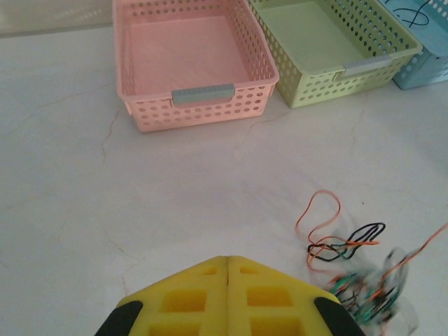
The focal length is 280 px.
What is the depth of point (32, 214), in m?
0.341
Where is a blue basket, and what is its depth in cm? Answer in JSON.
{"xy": [423, 17], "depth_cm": 58.1}
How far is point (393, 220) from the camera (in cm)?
35.7
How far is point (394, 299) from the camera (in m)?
0.311
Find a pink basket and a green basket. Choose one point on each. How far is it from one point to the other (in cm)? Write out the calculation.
Pink basket: at (194, 62), depth ~ 48.3 cm
Green basket: at (334, 48), depth ~ 51.8 cm
Difference in the image plane ~ 26.5 cm
Depth difference = 51.8 - 48.3 = 3.5 cm
Distance = sqrt(difference in the image plane**2 + depth difference**2) = sqrt(26.5**2 + 3.5**2) = 26.7 cm
